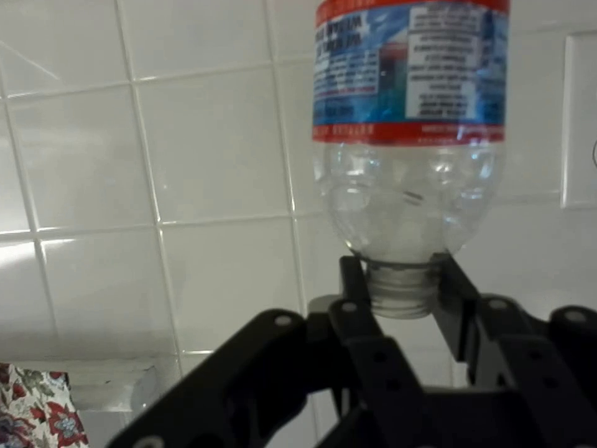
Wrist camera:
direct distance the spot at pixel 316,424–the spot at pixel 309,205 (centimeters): 17.9
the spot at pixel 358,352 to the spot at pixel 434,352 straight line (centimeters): 25.9
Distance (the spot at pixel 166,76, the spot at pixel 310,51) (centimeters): 10.7
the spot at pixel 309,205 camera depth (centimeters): 33.0
